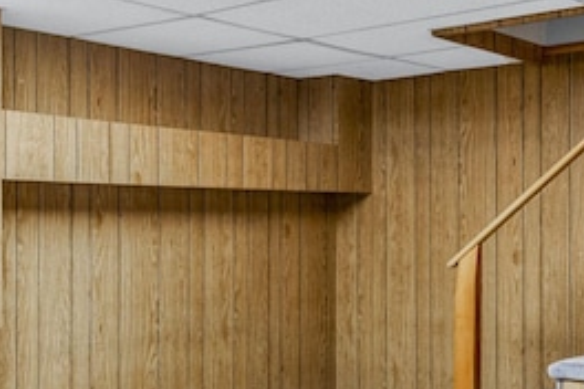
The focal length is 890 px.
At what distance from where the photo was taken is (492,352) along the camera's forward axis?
4690mm

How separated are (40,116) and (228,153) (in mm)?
1081

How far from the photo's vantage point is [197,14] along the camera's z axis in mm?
3568

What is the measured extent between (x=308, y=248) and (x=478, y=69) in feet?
4.71

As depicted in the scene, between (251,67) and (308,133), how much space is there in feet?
1.89

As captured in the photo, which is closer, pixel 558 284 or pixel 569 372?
pixel 569 372

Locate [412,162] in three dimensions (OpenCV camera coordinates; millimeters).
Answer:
(695, -181, 5114)

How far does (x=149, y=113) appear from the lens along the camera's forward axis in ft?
14.5

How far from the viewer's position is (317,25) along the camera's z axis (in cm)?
375

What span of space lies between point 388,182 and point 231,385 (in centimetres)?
149

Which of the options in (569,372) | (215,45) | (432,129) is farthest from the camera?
(432,129)

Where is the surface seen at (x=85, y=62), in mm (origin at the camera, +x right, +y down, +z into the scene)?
(-936, -592, 4167)

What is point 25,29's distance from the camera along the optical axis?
13.0ft

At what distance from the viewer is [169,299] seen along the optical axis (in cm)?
452

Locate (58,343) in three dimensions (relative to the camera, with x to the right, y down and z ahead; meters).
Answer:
(-1.05, 0.68, 4.03)

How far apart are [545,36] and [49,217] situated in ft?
8.27

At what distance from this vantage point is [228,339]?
4.82 m

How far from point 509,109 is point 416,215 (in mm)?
818

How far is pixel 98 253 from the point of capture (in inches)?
166

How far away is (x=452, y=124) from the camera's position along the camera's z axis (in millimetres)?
4934

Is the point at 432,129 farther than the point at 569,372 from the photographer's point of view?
Yes

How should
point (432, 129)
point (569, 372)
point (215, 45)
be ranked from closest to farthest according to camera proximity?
point (569, 372), point (215, 45), point (432, 129)

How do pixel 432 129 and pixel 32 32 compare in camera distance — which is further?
pixel 432 129
